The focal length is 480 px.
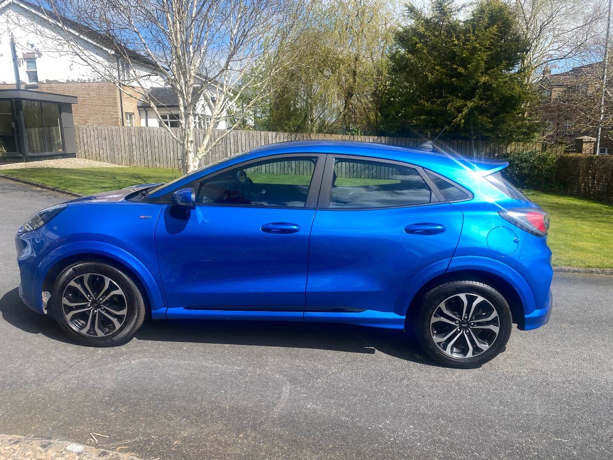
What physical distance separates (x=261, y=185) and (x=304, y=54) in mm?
10928

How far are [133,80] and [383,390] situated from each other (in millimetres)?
9854

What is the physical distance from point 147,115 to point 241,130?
13282 millimetres

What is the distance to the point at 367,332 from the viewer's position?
4730 mm

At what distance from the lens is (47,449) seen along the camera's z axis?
2.67 metres

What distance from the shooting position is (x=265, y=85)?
12.5 metres

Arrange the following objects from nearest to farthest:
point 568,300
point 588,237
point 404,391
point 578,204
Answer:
point 404,391 → point 568,300 → point 588,237 → point 578,204

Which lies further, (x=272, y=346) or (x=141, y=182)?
(x=141, y=182)

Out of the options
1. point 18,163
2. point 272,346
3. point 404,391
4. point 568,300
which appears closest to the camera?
point 404,391

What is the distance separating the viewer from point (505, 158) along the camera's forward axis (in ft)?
66.3

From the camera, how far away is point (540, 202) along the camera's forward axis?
51.0 ft

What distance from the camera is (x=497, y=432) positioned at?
3.12m

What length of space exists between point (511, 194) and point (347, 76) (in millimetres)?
20677

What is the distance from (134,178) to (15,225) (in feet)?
27.8

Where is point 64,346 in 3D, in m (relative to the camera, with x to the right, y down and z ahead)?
(-2.06, 0.99, 4.11)

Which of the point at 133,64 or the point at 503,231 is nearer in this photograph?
the point at 503,231

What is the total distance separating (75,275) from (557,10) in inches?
1168

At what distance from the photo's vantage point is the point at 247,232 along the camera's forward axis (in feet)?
12.6

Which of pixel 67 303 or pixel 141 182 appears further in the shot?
pixel 141 182

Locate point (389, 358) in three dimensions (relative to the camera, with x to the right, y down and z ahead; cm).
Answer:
(71, 110, 414)

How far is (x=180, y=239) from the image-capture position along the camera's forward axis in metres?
3.89

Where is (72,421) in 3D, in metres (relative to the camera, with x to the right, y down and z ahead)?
(-1.47, 1.21, 3.04)

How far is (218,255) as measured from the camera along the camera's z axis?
3887 millimetres
